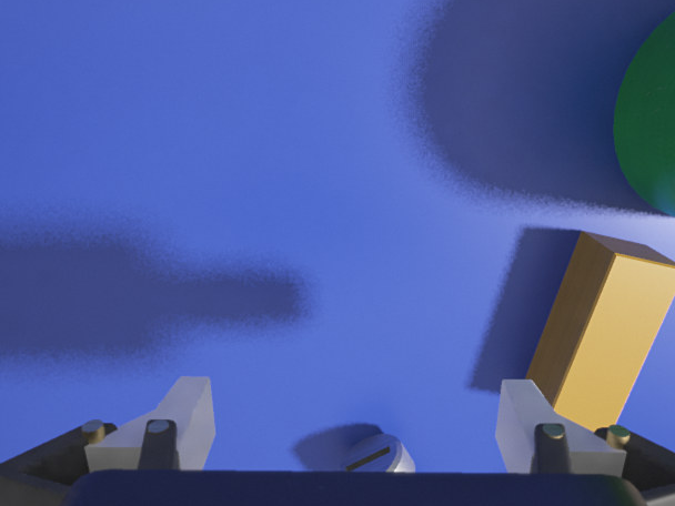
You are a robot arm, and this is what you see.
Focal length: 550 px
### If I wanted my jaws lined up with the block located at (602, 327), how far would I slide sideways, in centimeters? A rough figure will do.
That's 9 cm to the right.

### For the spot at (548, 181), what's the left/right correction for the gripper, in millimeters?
Best guess: 71 mm to the right.

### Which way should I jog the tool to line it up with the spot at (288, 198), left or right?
left

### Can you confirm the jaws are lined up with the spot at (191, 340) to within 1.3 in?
no

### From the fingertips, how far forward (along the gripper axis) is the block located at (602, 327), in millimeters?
Still 44 mm.

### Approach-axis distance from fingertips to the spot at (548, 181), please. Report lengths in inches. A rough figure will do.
3 in or so.

